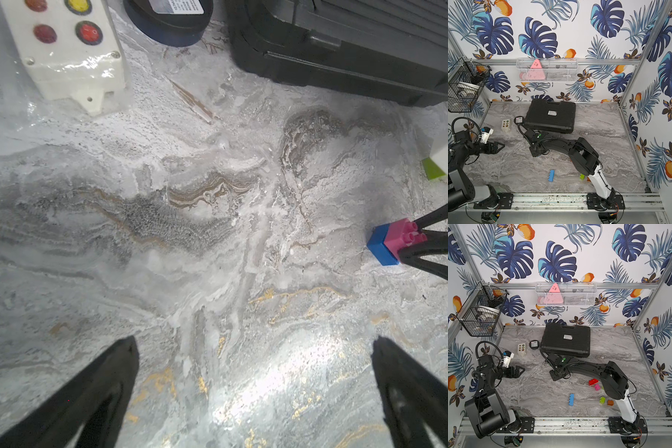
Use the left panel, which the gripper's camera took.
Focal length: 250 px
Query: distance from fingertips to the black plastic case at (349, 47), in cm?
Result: 26.6
